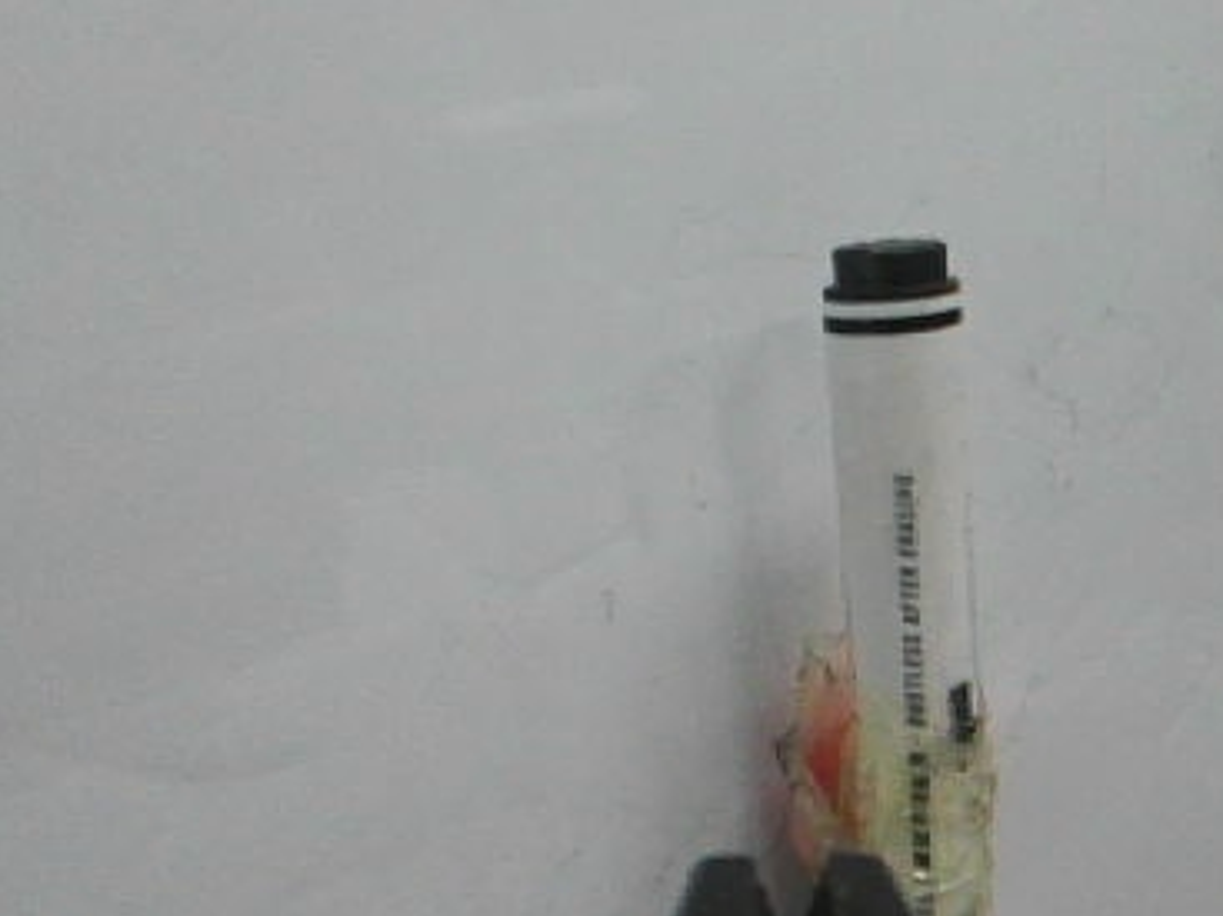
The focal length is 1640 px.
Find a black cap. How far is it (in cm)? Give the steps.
Position in the image: (871, 271)
Edges: (836, 275), (949, 264)
Apparent size = √((949 - 836)² + (275 - 264)²) = 114 px
Real size ≈ 1.2 cm
Depth = focal length · real size / apparent size = 1640 · 1.2 / 114 = 17.3 cm
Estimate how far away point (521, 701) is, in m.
0.185
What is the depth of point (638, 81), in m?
0.181
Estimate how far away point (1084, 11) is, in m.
0.210
